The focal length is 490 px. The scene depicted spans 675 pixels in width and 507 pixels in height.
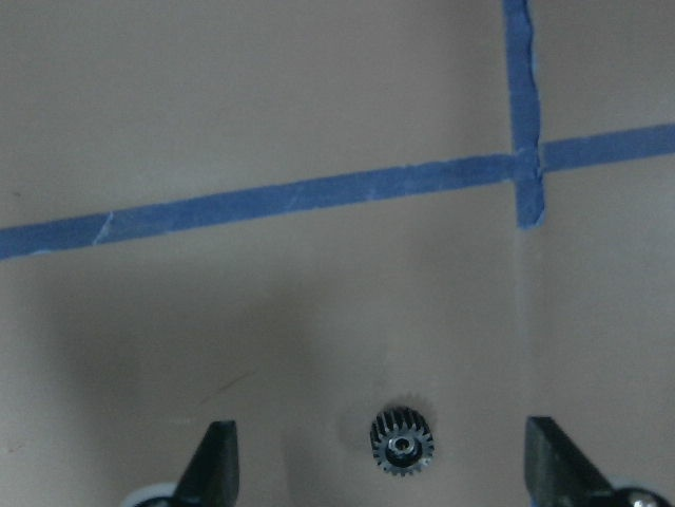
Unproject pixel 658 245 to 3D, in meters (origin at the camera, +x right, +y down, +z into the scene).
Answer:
(0.110, -0.003, 0.169)

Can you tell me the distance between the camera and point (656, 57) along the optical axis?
0.154m

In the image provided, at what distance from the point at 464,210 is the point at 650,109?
68 millimetres

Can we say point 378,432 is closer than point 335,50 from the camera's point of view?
No

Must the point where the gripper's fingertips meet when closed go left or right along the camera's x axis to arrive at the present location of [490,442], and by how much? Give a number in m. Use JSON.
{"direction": "right", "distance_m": 0.044}

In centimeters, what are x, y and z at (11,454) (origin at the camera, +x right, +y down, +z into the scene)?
(-12.0, 7.2, 17.6)

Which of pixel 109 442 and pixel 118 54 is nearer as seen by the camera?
pixel 118 54

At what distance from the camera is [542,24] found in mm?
151

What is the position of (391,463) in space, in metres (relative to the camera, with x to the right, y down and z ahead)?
(0.018, 0.074, 0.174)

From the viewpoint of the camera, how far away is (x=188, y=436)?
17.8 cm

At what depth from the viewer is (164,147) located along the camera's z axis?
15.4 cm

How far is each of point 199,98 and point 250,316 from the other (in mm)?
73

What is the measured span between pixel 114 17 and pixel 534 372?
7.14 inches

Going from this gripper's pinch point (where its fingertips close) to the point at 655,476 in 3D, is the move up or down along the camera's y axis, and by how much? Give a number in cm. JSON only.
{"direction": "down", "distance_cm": 2.9}

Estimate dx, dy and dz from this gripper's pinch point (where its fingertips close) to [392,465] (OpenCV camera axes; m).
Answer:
(0.006, 0.017, 0.014)

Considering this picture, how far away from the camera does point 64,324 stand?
0.166 metres

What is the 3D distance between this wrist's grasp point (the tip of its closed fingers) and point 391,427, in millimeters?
13

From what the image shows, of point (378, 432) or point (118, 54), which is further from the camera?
point (378, 432)

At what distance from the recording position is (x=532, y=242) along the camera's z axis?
16.6cm

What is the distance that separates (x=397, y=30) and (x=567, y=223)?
0.278 ft

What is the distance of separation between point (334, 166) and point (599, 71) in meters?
0.089

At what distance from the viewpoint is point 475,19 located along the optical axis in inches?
5.89

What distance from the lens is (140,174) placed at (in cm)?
15.6

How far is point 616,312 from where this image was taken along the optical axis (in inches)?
6.84

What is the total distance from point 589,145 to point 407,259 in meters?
0.070
